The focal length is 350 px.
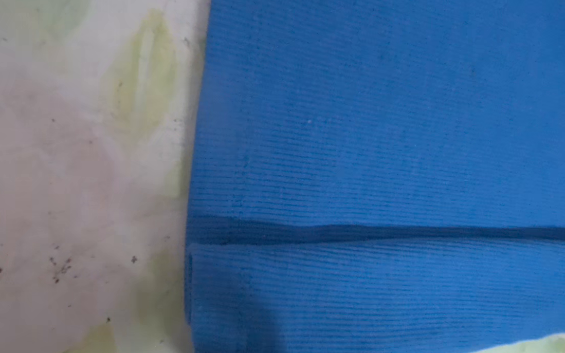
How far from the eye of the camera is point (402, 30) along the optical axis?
0.128 m

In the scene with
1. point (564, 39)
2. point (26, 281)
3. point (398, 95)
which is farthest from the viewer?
point (564, 39)

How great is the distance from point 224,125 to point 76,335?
3.11 inches

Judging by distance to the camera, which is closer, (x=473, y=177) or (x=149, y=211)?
(x=149, y=211)

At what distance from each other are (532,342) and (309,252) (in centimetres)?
13.9

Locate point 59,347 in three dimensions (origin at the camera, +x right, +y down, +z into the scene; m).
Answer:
(-0.071, 0.051, 0.101)

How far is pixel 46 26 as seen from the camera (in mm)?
93

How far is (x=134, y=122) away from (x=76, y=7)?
0.109 feet

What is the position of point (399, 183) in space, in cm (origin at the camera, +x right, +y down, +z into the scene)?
(4.2, 0.3, 13.1)

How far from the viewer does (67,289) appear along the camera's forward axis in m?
0.101

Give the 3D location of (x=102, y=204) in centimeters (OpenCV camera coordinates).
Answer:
(-5.6, 0.8, 10.2)

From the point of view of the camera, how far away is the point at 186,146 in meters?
0.110

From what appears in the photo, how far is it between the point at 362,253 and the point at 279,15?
0.259 ft

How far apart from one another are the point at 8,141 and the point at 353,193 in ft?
0.357

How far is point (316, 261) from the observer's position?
0.380 ft

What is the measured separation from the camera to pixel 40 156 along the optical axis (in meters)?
0.095

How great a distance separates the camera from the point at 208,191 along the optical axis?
0.364ft

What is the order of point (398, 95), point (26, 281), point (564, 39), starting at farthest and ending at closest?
point (564, 39), point (398, 95), point (26, 281)

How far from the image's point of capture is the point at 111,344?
10.7 cm

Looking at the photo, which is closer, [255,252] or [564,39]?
[255,252]

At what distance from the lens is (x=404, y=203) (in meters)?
0.132

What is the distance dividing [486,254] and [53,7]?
168 millimetres

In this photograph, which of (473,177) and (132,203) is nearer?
(132,203)
